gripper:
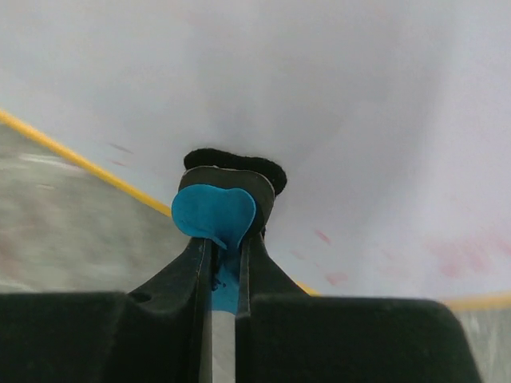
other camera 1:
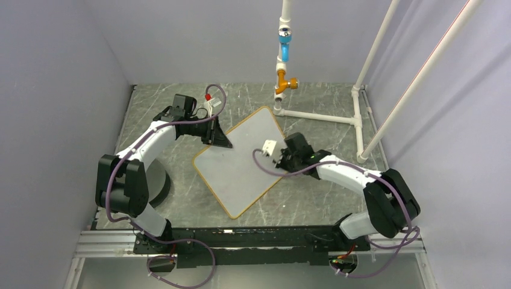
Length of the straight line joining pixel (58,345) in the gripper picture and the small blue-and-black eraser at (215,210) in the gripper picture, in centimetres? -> 8.7
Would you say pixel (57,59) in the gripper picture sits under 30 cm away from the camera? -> yes
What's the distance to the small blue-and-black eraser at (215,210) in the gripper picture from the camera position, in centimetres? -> 11.8
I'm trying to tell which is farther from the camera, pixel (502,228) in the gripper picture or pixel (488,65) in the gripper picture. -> pixel (502,228) in the gripper picture
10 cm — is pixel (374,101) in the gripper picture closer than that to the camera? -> no
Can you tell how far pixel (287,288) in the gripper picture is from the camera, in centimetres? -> 8.4
